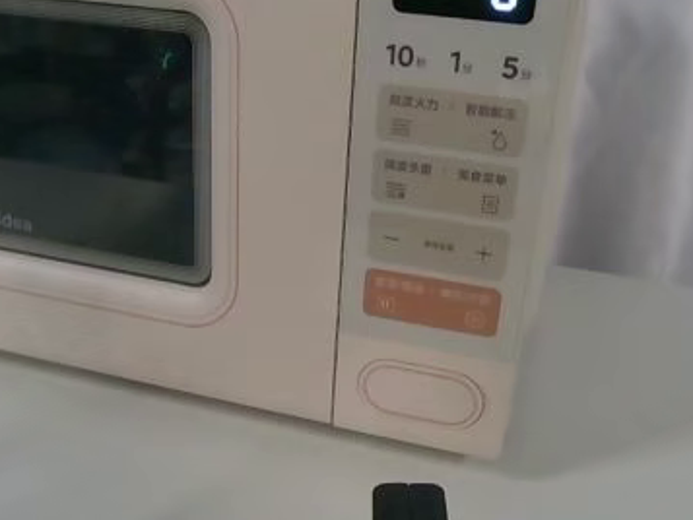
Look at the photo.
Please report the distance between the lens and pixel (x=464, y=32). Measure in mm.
282
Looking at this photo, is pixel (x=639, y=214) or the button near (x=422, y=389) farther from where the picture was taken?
pixel (x=639, y=214)
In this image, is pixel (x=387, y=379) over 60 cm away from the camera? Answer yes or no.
no
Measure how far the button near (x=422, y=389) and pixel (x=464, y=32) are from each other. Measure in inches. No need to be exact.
6
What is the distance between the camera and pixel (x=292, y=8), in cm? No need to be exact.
30
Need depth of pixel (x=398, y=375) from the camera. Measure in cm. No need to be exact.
35
